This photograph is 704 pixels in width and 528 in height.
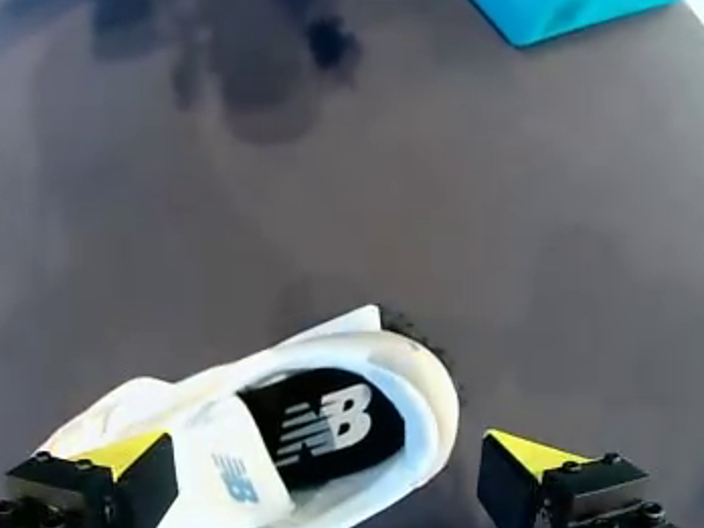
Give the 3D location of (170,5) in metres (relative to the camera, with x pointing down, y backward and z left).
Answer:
(-0.223, -0.290, 0.150)

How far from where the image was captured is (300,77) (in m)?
0.281

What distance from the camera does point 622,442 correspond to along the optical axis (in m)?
0.250

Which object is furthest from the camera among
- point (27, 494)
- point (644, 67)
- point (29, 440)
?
point (644, 67)

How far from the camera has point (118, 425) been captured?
18.3 cm

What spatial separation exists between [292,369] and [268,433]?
57 millimetres

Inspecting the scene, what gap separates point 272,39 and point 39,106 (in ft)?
0.681

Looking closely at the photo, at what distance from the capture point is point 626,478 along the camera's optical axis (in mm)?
63

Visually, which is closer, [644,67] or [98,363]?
[98,363]

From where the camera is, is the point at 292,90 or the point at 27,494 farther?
the point at 292,90

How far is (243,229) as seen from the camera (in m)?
0.262

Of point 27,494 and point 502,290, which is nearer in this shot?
point 27,494

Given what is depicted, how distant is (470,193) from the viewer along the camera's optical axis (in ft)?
0.893

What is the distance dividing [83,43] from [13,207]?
0.511 feet

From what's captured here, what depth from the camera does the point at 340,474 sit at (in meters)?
0.191

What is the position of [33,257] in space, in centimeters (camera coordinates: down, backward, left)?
(-0.7, -25.3, 23.6)

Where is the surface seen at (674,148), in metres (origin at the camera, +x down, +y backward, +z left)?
(-0.106, -0.290, -0.288)

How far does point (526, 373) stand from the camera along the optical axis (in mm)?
255

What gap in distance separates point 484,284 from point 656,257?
15.6 centimetres

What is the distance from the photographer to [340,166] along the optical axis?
27.1 centimetres

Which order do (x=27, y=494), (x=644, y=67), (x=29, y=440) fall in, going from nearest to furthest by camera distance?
1. (x=27, y=494)
2. (x=29, y=440)
3. (x=644, y=67)

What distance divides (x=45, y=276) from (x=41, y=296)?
15 mm

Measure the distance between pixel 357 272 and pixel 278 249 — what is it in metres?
0.051
